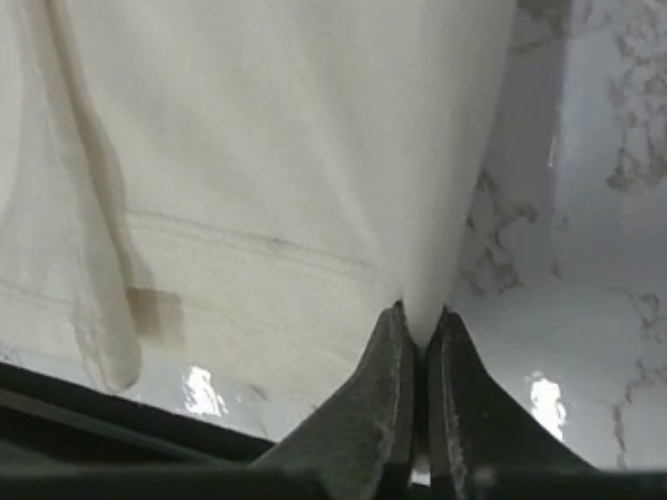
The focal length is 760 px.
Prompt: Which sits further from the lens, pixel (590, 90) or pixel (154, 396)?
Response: pixel (154, 396)

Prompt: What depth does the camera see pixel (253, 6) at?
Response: roughly 0.145 m

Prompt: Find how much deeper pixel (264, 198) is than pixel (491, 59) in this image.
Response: roughly 0.040 m

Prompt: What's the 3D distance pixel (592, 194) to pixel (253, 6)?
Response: roughly 0.072 m

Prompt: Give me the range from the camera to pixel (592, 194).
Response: roughly 0.127 m

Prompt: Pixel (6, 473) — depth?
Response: roughly 0.038 m

